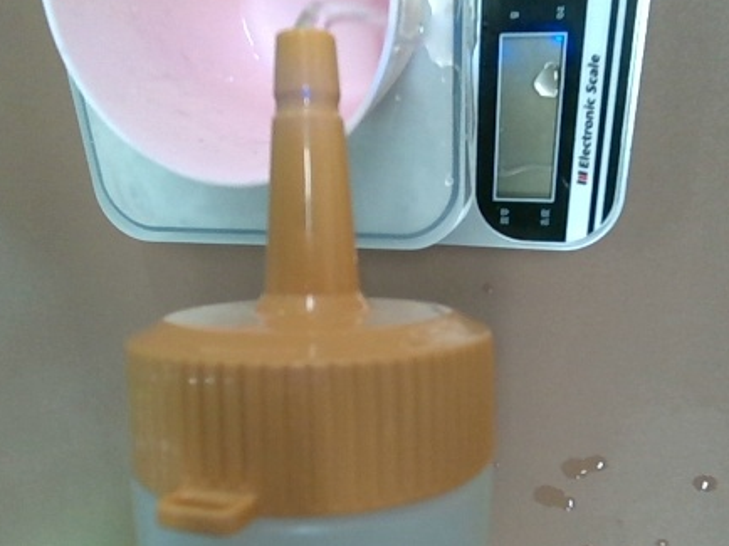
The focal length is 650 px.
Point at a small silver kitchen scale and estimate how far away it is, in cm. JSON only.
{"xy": [498, 141], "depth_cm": 22.5}
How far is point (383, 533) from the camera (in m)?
0.079
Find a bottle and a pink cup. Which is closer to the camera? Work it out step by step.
Bottle: pixel (314, 419), depth ≈ 7.2 cm
Pink cup: pixel (165, 31), depth ≈ 18.8 cm
Depths: 7.2 < 18.8
Closer: bottle
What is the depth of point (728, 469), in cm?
28.4
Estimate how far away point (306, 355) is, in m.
0.072
